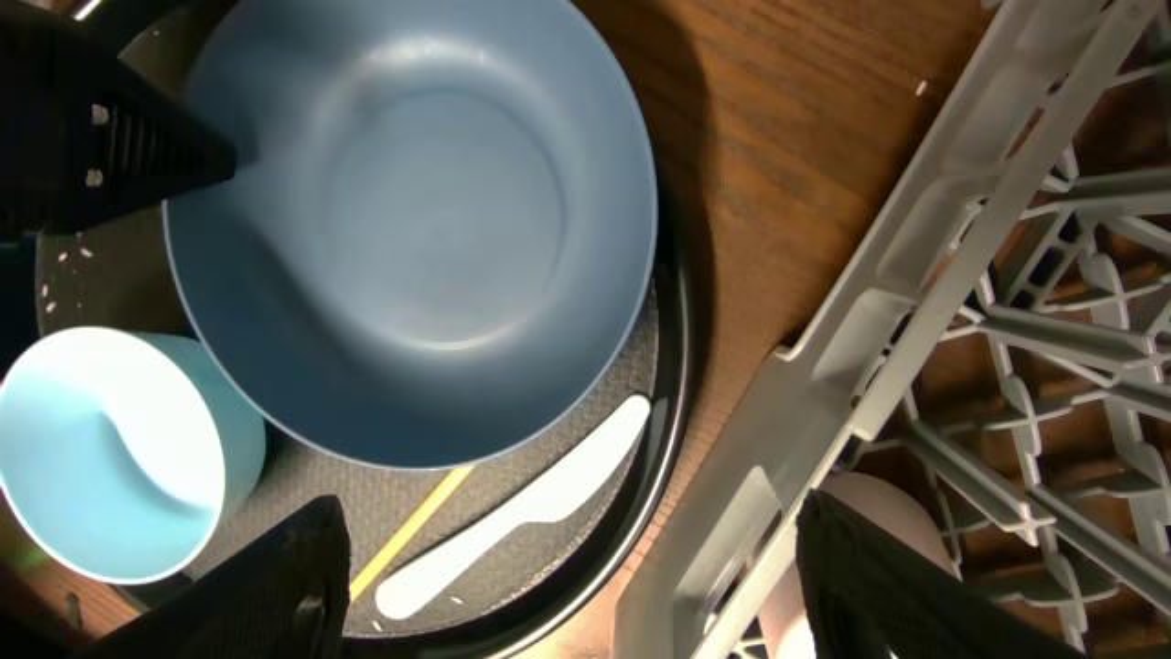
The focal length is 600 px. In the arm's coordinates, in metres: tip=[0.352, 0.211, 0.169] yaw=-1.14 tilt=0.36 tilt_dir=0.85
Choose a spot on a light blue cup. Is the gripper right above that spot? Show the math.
Light blue cup: pixel (132, 431)
Going straight down, the gripper lands at: (641, 366)
Gap right in the picture: about -0.269 m
Gap up in the picture: about -0.044 m
Picture right, in the arm's axes = (cos(yaw), sin(yaw)) = (cos(-1.14), sin(-1.14)) = (0.418, -0.909)
Picture up, in the arm's axes = (-sin(yaw), cos(yaw)) = (0.909, 0.418)
Move = gap right * picture right + gap up * picture up = -0.269 * (0.418, -0.909) + (-0.044) * (0.909, 0.418) = (-0.152, 0.226) m
New position = tip + move = (0.352, 0.211) + (-0.152, 0.226) = (0.200, 0.437) m
Length of the move = sqrt((-0.152)^2 + 0.226^2) = 0.272 m
Lined up (within 0.02 m)? 0.272 >= 0.02, so no
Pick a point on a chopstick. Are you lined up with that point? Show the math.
Chopstick: pixel (385, 559)
Going straight down, the gripper lands at: (641, 366)
Gap right in the picture: about -0.126 m
Gap up in the picture: about -0.103 m
Picture right, in the arm's axes = (cos(yaw), sin(yaw)) = (cos(-1.14), sin(-1.14)) = (0.418, -0.909)
Picture up, in the arm's axes = (-sin(yaw), cos(yaw)) = (0.909, 0.418)
Move = gap right * picture right + gap up * picture up = -0.126 * (0.418, -0.909) + (-0.103) * (0.909, 0.418) = (-0.146, 0.071) m
New position = tip + move = (0.352, 0.211) + (-0.146, 0.071) = (0.206, 0.282) m
Length of the move = sqrt((-0.146)^2 + 0.071^2) = 0.162 m
Lined up (within 0.02 m)? 0.162 >= 0.02, so no
